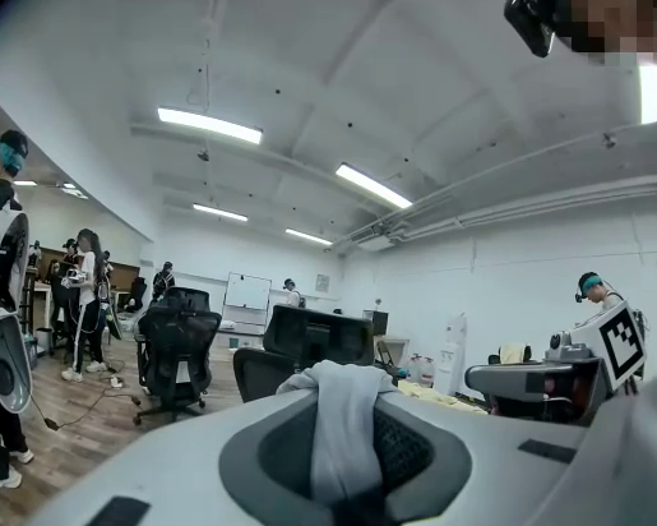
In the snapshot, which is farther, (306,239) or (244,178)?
(306,239)

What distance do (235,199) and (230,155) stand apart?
155.1 centimetres

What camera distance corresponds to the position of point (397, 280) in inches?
174.78

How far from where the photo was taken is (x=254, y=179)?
4.050 metres

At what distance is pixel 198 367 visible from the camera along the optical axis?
1264mm

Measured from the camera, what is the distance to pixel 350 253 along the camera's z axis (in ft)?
20.950

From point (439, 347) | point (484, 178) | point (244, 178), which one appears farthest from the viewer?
point (244, 178)

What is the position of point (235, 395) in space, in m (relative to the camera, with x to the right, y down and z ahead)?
(-1.159, 1.565, 1.887)

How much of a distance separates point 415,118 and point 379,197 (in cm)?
167.9

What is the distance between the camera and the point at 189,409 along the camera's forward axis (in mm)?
1260

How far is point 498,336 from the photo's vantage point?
7.116 ft

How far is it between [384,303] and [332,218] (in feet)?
8.675

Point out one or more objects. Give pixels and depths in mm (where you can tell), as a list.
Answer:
- chair (318, 338): 464 mm
- grey garment (342, 428)

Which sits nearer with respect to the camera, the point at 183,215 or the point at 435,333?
the point at 435,333

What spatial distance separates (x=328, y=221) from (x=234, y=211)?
257.2 centimetres

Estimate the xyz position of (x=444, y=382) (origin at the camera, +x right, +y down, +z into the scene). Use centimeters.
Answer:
(188.8, 189.7, 244.3)

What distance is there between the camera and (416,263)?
4.066 m

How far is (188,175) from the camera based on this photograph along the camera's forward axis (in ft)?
12.767
